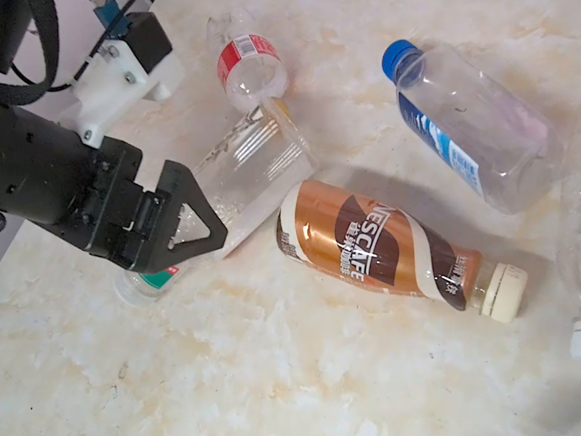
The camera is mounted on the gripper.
(1) Which is the more faraway one, the spot at pixel 325,153 or the spot at pixel 539,432?
A: the spot at pixel 539,432
B: the spot at pixel 325,153
Solution: B
(2) Using depth, how far is the spot at pixel 297,372 from the spot at pixel 205,404?
A: 17.2 cm
B: 8.3 cm
Solution: B
(3) Estimate, in the real 3D scene, the distance from the spot at pixel 539,432 to the spot at pixel 246,300.
A: 15.4 cm
B: 23.3 cm
Solution: B
(4) How far from the spot at pixel 379,259 is the spot at pixel 325,153?
A: 64.0 cm
B: 31.2 cm
C: 15.2 cm
D: 131.5 cm
Solution: C
(5) Depth ordering question: the spot at pixel 379,259 in front of the spot at pixel 407,29 relative to the camera?
A: No
B: Yes
Solution: B
(6) What's the range from the camera to the spot at pixel 246,300?
A: 80.2 cm
B: 38.4 cm
Solution: B
(7) depth of the spot at pixel 205,404
A: 35.8 cm
B: 15.1 cm
C: 9.8 cm
D: 23.3 cm
Solution: A
